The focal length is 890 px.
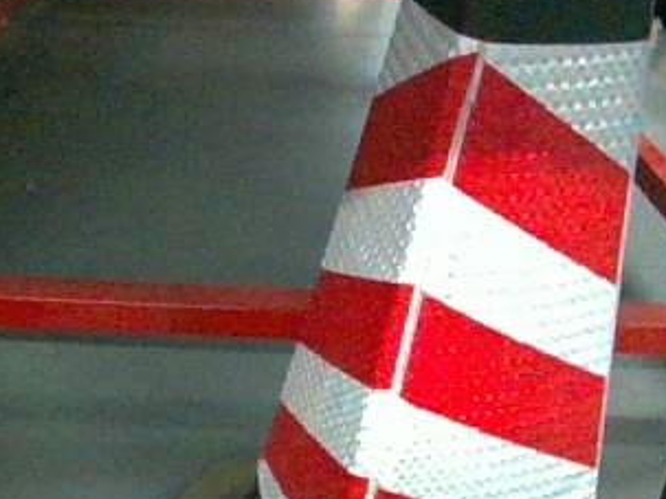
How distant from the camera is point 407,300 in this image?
49.8 centimetres

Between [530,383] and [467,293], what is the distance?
0.260 ft

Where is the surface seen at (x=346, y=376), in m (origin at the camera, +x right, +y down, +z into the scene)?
(0.007, 0.080, 0.563)

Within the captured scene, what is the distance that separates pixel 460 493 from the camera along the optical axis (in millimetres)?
556

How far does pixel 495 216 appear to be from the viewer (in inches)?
19.04

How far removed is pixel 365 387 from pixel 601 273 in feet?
0.482

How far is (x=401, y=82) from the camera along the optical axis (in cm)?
51.1

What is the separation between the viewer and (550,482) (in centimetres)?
57.5

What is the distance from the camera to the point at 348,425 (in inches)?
21.84

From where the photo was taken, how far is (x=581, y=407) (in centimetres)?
55.8

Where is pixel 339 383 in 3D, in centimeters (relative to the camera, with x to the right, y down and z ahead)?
(0.3, 8.6, 57.5)

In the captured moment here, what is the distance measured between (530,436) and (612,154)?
0.177 meters

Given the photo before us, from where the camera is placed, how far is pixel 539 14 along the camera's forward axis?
448mm

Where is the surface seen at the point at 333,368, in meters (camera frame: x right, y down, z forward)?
(-0.001, 0.078, 0.585)

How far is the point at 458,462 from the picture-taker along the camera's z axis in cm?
54.5
